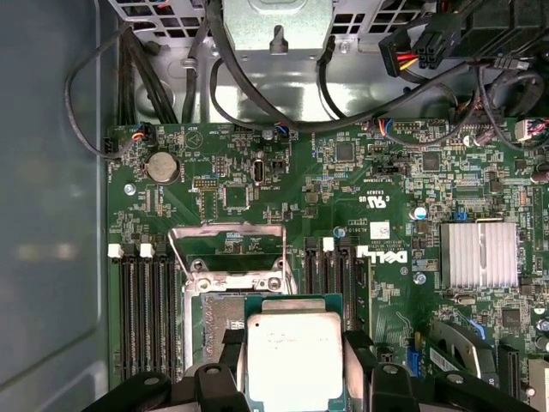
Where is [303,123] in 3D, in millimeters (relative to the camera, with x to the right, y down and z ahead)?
(18, -56, 219)

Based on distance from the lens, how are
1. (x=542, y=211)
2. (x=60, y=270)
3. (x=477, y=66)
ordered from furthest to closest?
(x=542, y=211), (x=477, y=66), (x=60, y=270)

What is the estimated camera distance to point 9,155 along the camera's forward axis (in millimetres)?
150

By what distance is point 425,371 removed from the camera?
203 mm

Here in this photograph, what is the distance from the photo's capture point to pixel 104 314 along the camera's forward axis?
22.6cm

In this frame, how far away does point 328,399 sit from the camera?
0.457 ft

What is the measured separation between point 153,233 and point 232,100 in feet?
0.35

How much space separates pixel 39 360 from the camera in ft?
0.55

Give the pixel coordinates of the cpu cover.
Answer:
[231, 281]

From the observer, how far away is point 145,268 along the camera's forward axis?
0.23 metres

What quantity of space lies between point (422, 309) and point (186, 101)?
0.22 m

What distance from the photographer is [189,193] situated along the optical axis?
230 mm

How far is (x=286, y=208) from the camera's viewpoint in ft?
0.75

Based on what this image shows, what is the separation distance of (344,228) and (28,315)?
0.594 ft

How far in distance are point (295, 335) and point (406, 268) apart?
118 millimetres

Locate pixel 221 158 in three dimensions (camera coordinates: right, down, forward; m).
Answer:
(-0.036, -0.035, 0.230)

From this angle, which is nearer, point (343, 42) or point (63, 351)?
point (63, 351)

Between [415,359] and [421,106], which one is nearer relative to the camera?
[415,359]
